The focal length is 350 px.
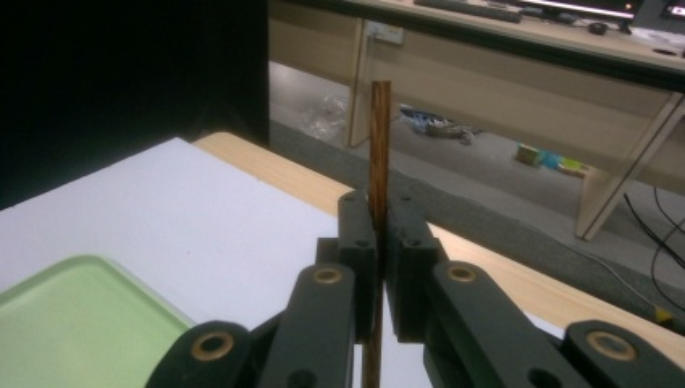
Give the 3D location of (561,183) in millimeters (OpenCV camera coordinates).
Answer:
(1180, -64, 1865)

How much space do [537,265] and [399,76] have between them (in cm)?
103.3

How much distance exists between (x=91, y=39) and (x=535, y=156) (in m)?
2.133

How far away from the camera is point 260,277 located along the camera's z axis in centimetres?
40.6

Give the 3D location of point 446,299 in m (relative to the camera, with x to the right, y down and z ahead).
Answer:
(0.019, 0.019, 0.063)

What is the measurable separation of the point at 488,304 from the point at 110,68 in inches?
37.06

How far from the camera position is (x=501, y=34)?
1.245 meters

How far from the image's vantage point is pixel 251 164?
0.632 meters

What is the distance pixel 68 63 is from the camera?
69.8 centimetres

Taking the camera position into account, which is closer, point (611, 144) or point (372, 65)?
point (611, 144)

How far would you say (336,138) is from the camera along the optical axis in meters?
2.046

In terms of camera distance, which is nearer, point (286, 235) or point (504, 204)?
point (286, 235)

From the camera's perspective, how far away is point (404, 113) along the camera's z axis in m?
2.401

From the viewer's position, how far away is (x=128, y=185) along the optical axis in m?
0.529

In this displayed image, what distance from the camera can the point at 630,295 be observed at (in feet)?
4.238

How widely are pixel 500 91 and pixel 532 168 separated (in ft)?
2.385

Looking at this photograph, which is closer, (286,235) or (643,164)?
(286,235)

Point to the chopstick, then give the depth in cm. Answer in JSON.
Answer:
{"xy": [377, 152], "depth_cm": 9.8}
